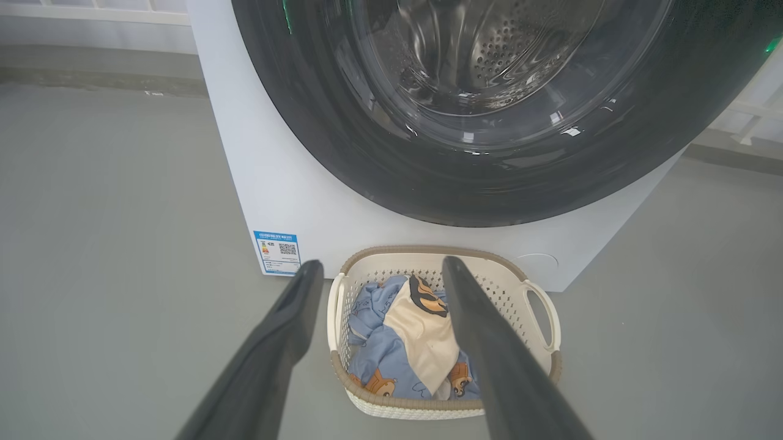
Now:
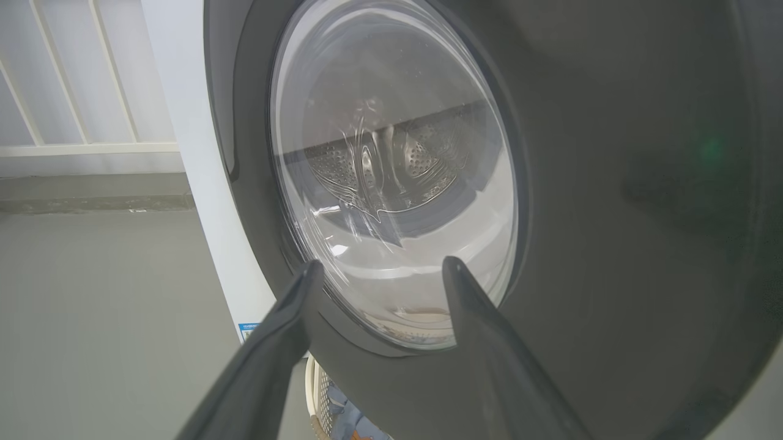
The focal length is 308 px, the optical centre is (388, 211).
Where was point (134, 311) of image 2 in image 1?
[144, 201]
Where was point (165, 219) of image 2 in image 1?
[183, 106]
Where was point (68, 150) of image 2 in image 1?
[78, 14]
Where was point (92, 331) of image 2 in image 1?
[99, 216]
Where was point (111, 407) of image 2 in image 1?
[114, 300]
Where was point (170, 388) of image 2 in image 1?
[178, 288]
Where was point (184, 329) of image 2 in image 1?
[197, 227]
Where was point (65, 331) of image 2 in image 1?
[71, 213]
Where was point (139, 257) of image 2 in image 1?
[153, 144]
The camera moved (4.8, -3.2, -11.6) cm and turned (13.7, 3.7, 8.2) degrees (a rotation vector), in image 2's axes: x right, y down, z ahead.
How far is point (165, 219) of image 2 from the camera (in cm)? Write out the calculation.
In image 1: (183, 106)
Lens distortion: small
With the camera's turn undone = (183, 106) rotated by (-13.7, -3.7, -8.2) degrees = (154, 211)
Parallax in x = 154 - 165 = -11 px
Pixels from centre = 154 - 388 = -234 px
Depth = (focal length × move right - pixels from centre × move ahead) / parallax = (308 × 4.8 - (-234) × (-11.6)) / (-11) = (1478.4 - 2714.4) / (-11) = -1236 / (-11) = 112.4 cm
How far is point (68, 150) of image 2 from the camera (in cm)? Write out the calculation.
In image 1: (78, 14)
Lens distortion: too large to triangulate
Depth by eye ≈ 107.4 cm
